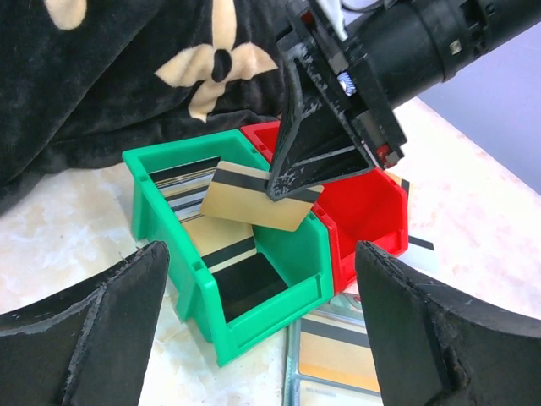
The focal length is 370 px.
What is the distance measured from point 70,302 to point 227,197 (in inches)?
7.69

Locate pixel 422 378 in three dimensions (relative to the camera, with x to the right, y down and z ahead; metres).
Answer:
(0.037, 0.043, 0.089)

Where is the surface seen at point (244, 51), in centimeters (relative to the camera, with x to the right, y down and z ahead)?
(-3.0, -17.3, 41.5)

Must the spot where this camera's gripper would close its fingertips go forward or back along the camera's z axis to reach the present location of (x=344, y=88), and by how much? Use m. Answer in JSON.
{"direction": "forward", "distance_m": 0.051}

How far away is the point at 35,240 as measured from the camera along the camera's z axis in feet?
1.01

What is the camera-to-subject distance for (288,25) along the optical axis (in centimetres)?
20.3

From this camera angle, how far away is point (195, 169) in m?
0.36

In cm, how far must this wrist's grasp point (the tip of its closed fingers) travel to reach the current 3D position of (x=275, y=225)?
15.3

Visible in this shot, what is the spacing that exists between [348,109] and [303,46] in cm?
4.5

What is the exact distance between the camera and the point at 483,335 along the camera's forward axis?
0.215 ft

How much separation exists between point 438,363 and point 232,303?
0.25 meters

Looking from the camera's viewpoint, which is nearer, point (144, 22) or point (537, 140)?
point (144, 22)

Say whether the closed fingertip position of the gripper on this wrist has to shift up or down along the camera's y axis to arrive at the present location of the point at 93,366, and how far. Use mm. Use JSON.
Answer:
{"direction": "down", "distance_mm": 18}

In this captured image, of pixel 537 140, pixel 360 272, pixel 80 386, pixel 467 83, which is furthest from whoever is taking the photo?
pixel 467 83

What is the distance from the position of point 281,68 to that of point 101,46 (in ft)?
0.74

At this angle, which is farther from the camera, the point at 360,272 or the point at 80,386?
the point at 360,272

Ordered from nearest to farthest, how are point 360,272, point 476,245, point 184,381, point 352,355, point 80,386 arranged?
point 80,386, point 360,272, point 184,381, point 352,355, point 476,245

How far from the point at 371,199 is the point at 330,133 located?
188mm

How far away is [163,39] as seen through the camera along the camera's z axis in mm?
340

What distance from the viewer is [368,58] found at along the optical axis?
18.0cm

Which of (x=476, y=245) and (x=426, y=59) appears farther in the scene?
(x=476, y=245)

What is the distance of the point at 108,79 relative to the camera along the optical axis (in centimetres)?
32.6

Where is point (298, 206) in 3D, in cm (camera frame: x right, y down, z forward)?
(2.2, 0.3, 29.1)

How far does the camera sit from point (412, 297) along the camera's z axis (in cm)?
9.5

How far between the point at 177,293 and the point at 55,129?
0.569ft

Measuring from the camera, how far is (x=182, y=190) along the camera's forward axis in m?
0.34

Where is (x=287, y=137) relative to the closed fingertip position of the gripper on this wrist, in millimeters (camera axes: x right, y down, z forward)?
(15, -60, 79)
